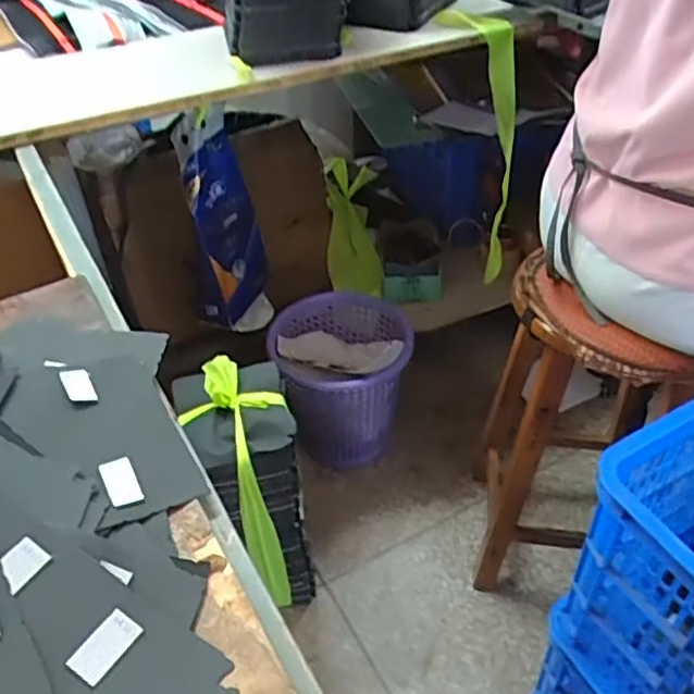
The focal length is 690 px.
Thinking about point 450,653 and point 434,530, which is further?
point 434,530

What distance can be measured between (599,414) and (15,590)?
1339mm

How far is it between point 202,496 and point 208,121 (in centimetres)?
105.4

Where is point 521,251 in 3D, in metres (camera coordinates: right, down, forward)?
(0.392, -0.214, 1.549)

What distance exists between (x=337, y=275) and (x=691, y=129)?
1.32m

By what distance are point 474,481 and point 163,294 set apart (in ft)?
3.09

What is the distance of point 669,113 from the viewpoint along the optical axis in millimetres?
618

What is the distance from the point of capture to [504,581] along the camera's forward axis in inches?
49.35

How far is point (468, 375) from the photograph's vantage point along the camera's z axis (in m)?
1.51

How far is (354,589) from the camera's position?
1273 mm

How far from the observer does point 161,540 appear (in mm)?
442

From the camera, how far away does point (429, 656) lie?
1167 mm

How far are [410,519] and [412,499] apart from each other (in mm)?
47

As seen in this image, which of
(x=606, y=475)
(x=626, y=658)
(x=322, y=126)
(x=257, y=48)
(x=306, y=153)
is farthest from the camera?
(x=322, y=126)

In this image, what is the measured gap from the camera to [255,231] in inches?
60.67

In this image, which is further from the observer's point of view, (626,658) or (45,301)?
(626,658)

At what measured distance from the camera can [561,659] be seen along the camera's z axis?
893 millimetres

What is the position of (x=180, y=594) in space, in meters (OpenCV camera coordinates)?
(-0.100, 0.148, 0.411)

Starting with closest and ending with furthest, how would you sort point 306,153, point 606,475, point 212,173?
point 606,475 → point 212,173 → point 306,153

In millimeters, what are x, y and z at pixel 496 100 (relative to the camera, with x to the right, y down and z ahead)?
(336, -553, 1546)

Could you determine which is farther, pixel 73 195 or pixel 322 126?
pixel 322 126

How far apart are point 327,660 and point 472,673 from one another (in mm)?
240

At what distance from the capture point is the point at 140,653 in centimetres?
38.2
